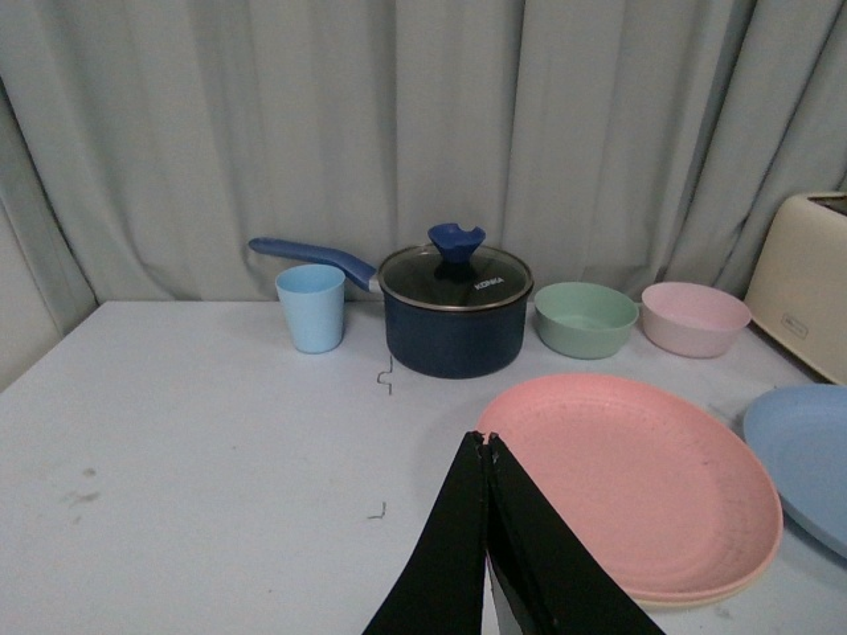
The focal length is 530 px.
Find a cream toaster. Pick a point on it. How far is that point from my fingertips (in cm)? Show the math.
Where the fingertips would meet: pixel (469, 437), depth ≈ 10.2 cm
Cream toaster: pixel (796, 298), depth ≈ 59.0 cm
Forward = object depth − fingertip depth = 59.0 − 10.2 = 48.8 cm
Right of the fingertips ≈ 41.1 cm
Down from the fingertips ≈ -5.2 cm
Distance = √(forward² + right² + down²) = √(48.8² + 41.1² + (-5.2)²) = 64.0 cm
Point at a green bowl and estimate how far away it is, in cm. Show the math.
Pixel: (586, 318)
Edges: (537, 320), (635, 320)
Apparent span = 635 − 537 = 98 px
True span ≈ 11.2 cm
Depth = focal length × true span / apparent span = 530 × 11.2 / 98 = 60.6 cm
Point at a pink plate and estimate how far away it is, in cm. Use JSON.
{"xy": [659, 490], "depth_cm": 42.2}
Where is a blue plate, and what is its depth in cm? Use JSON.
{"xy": [796, 426], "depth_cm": 49.7}
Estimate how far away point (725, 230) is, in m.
0.645
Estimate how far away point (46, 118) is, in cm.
54.9
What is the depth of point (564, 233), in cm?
64.3
